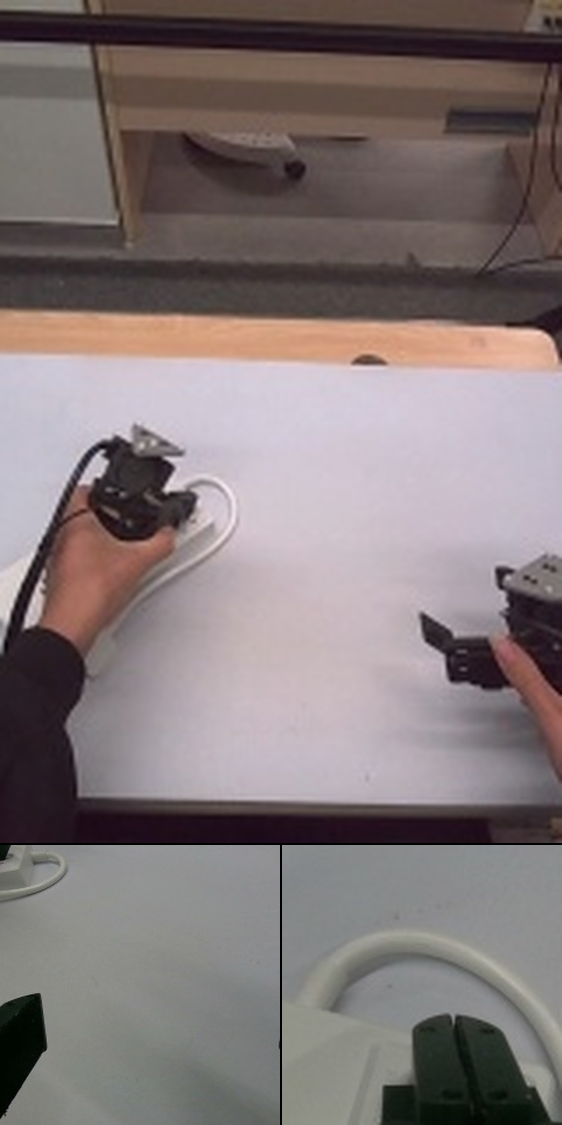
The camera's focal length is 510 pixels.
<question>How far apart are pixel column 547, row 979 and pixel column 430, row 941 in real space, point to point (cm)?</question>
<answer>3.8 cm</answer>
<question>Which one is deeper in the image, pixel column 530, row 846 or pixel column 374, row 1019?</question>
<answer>Pixel column 530, row 846</answer>
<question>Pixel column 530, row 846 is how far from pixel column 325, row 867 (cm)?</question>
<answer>7.3 cm</answer>
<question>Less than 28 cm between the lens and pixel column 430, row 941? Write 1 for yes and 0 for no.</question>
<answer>1</answer>
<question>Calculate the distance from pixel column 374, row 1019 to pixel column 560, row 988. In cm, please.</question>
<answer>5.8 cm</answer>
